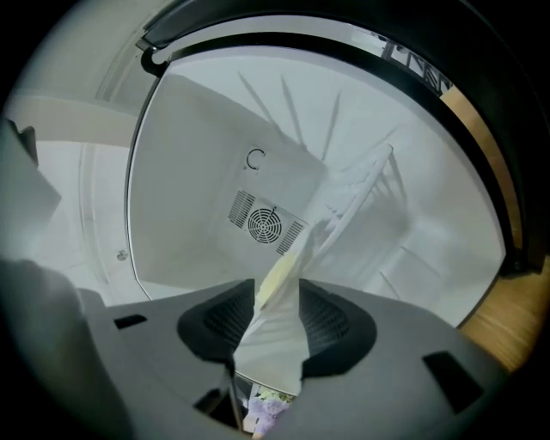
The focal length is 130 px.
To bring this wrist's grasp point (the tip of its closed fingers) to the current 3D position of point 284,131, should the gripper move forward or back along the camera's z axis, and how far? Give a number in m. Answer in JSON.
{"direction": "forward", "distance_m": 0.056}

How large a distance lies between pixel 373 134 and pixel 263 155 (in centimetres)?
22.3

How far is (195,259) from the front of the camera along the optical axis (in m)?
0.302

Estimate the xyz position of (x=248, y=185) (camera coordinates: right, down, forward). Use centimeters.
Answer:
(-5.9, -7.5, 28.2)

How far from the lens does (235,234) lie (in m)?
0.319

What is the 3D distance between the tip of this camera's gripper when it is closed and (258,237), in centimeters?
19.5

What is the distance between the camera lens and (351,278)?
0.829 ft

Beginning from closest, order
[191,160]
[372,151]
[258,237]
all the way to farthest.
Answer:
[372,151], [191,160], [258,237]

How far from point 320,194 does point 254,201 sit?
0.459 feet

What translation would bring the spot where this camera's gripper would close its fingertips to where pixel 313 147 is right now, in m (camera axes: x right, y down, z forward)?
(0.062, -0.155, 0.063)

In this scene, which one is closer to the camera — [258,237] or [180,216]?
[180,216]

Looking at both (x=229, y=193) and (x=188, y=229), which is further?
(x=229, y=193)

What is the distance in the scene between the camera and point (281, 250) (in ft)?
0.957

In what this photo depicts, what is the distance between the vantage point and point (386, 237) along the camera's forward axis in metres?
0.214

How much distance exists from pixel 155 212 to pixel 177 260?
145mm

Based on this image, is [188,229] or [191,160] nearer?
[191,160]

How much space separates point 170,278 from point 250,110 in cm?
34.5

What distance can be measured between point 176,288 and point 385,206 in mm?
455

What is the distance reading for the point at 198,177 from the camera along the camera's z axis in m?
0.214

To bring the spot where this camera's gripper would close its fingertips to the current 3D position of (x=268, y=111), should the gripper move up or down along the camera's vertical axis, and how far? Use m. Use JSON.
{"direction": "up", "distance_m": 0.173}

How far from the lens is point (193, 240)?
0.288m

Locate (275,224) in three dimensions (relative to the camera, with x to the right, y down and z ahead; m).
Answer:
(0.001, 0.013, 0.281)

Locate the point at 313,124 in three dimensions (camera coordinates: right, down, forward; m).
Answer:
(0.037, -0.092, 0.108)

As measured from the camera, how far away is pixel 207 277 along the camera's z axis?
283mm

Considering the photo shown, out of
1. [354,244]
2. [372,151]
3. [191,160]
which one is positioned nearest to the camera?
[372,151]

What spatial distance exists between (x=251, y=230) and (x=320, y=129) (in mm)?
245

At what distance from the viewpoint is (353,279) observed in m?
0.250
